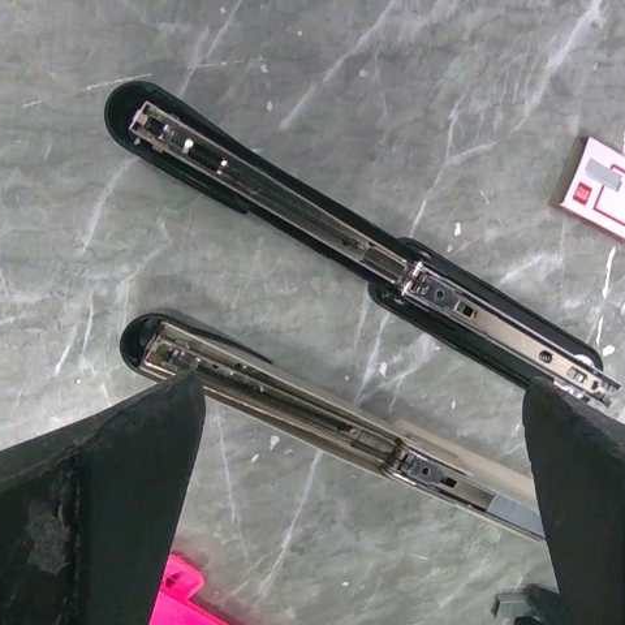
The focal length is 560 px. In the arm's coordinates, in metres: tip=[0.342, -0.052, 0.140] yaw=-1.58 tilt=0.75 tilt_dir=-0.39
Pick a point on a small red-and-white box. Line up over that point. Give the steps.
Small red-and-white box: pixel (617, 195)
Going straight down, the gripper lands at: (282, 297)
Offset right in the image ≈ 0.182 m
Offset up in the image ≈ 0.051 m
Image right, in the arm's axes = (cos(yaw), sin(yaw)) = (cos(-1.58), sin(-1.58)) = (-0.009, -1.000)
Image up, in the arm's axes = (-sin(yaw), cos(yaw)) = (1.000, -0.009)
Move = offset right * image right + offset up * image up = 0.182 * (-0.009, -1.000) + 0.051 * (1.000, -0.009) = (0.049, -0.182) m
Goal = tip + move = (0.342, -0.052) + (0.049, -0.182) = (0.391, -0.234) m
Length of the move = sqrt(0.049^2 + (-0.182)^2) = 0.188 m
Already lined up (within 0.02 m)? 0.188 >= 0.02, so no
